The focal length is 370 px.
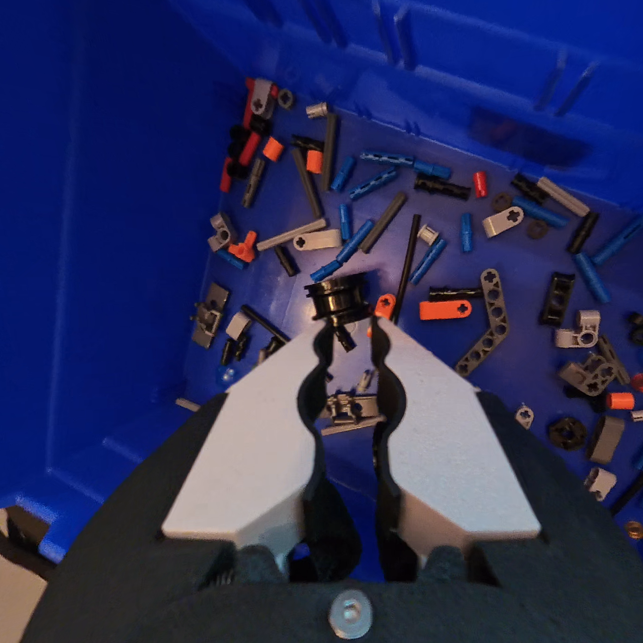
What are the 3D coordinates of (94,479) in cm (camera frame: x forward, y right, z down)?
(17.5, -10.5, 7.5)

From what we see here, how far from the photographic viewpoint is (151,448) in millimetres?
198

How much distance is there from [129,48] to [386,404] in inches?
5.80

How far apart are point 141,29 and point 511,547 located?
7.30 inches

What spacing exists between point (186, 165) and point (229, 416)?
0.134m

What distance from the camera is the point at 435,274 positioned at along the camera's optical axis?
0.563ft

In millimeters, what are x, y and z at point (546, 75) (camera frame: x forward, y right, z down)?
(93, 57, -61)

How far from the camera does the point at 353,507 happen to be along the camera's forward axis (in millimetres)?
195

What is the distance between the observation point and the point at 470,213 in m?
0.159

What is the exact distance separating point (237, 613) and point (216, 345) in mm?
184

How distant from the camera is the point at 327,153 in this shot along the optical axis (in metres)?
0.176

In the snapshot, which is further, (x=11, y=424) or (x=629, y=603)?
(x=11, y=424)

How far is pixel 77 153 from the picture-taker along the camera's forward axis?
0.458 feet

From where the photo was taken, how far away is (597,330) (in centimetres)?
14.4

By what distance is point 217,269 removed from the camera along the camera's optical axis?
21.3 centimetres

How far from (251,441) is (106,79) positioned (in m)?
0.133

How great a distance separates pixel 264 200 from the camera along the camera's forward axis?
0.196 m

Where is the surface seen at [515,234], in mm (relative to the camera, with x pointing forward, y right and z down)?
(157, 86, -37)

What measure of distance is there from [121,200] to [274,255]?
0.069 metres
